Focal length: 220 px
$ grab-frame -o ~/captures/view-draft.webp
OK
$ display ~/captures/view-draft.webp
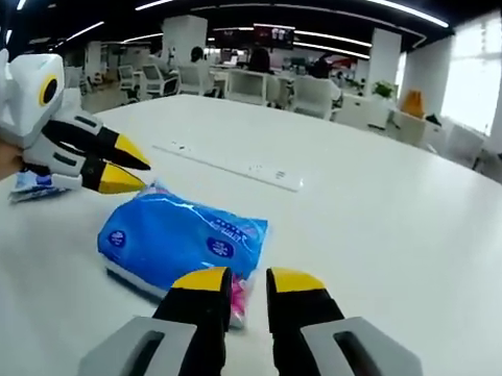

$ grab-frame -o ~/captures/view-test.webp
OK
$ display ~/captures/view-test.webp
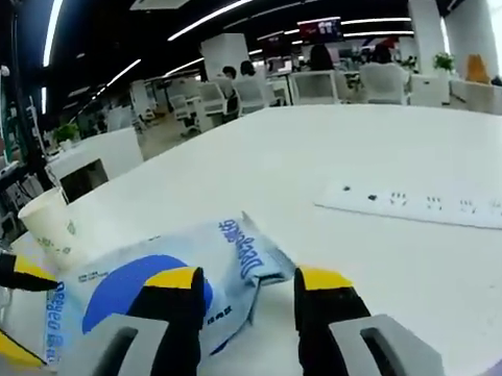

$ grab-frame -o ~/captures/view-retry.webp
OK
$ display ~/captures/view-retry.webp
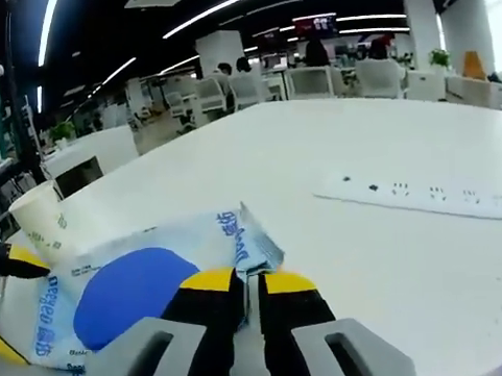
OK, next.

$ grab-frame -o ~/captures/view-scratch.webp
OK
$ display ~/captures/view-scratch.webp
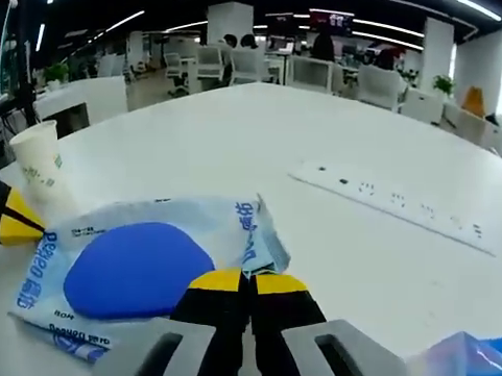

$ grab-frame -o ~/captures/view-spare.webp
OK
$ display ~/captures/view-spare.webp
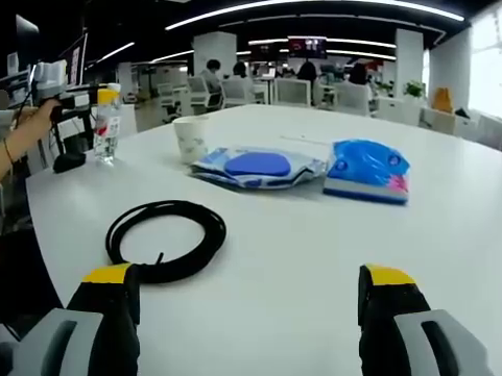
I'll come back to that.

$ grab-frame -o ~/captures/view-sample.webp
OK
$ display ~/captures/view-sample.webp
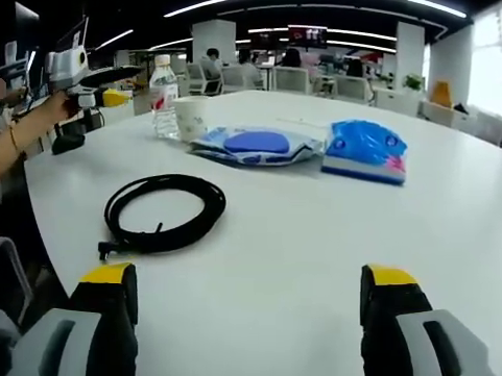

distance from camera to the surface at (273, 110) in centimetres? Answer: 67.9 cm
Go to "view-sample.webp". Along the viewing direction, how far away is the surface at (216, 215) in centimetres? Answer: 20.6 cm
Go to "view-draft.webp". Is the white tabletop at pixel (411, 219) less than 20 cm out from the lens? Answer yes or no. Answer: no
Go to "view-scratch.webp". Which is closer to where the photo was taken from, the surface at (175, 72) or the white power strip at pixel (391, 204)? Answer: the white power strip at pixel (391, 204)
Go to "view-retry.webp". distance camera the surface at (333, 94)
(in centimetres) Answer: 200.2 cm
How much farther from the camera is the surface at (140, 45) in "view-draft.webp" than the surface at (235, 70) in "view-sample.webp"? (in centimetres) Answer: 83.7 cm
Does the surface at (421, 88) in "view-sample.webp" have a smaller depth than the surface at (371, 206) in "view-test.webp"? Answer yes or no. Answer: no
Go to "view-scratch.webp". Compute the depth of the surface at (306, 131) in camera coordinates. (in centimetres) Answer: 39.9 cm
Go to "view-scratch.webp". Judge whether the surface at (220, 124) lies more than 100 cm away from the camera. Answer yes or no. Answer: no
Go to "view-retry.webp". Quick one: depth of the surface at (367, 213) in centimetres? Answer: 18.3 cm
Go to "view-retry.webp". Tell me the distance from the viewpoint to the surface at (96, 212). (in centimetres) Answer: 28.3 cm
